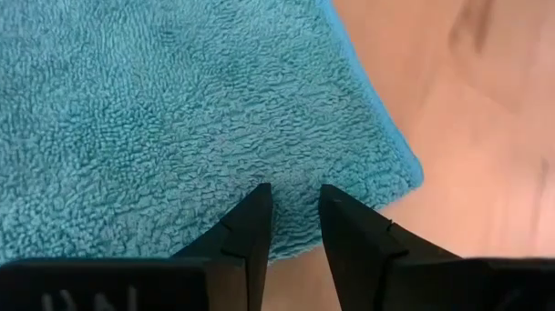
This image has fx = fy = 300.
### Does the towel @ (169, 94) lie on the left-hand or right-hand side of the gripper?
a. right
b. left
b

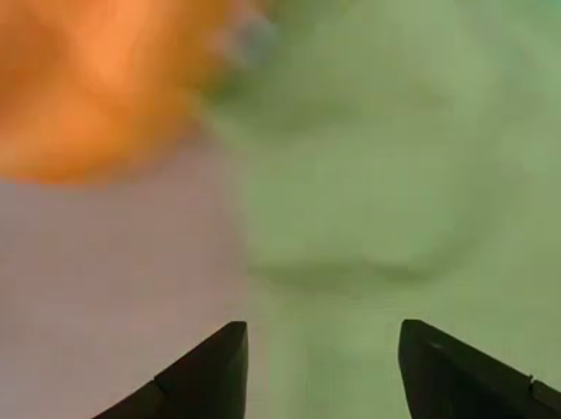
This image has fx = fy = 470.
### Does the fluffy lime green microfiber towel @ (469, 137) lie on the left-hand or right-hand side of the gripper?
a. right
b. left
a

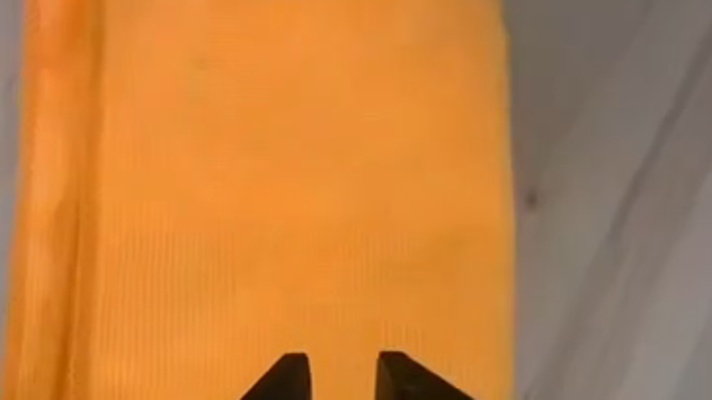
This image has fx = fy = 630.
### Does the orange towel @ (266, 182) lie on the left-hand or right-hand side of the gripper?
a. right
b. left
b

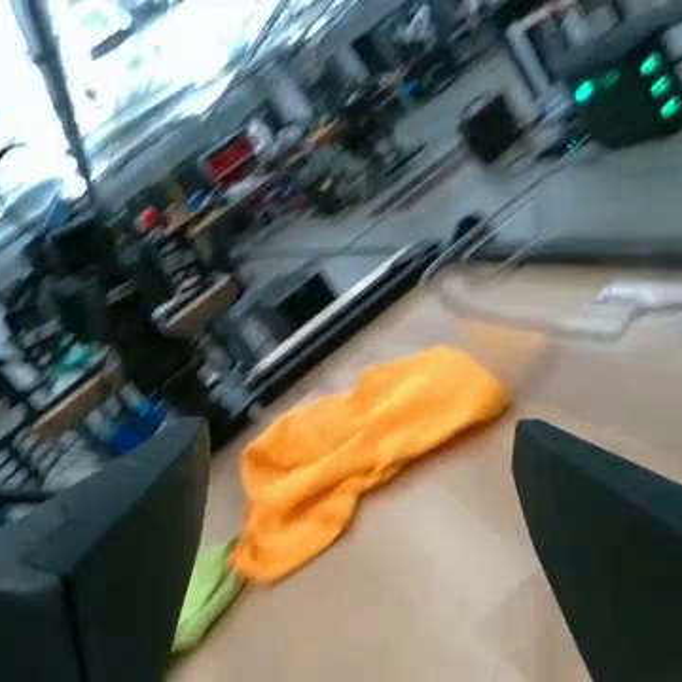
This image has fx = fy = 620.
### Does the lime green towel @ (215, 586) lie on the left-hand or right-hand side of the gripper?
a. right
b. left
b

